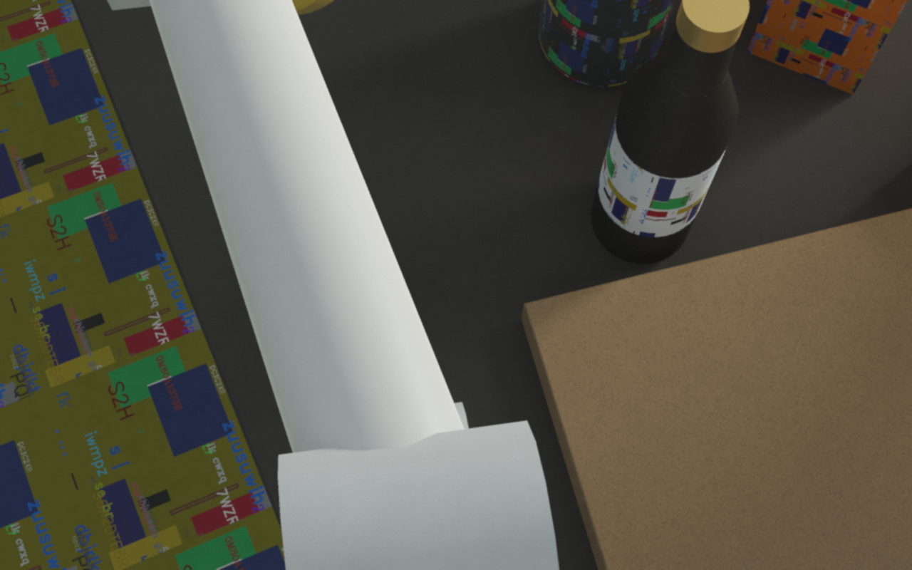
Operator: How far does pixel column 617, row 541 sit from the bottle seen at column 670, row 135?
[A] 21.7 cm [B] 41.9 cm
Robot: A
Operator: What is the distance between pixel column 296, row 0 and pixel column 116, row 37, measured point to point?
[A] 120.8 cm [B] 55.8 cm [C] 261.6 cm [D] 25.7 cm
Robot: D
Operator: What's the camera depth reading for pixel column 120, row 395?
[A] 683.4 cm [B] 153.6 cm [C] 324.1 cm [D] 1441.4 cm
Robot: B
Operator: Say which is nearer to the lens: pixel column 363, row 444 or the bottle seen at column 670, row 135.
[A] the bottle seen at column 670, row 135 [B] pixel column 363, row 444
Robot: B
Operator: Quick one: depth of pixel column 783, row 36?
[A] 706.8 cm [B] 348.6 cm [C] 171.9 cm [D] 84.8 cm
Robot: D
